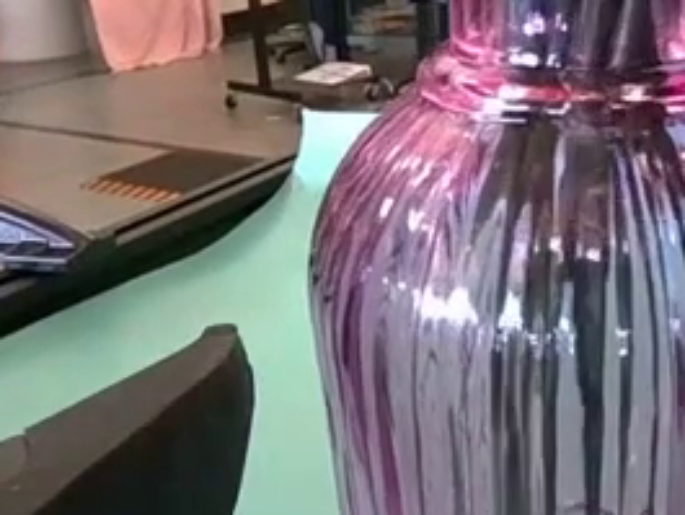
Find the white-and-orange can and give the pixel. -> There isn't a white-and-orange can in this view.
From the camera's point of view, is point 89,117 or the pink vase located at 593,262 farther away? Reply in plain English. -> For the pink vase located at 593,262 versus point 89,117, the deeper object is point 89,117.
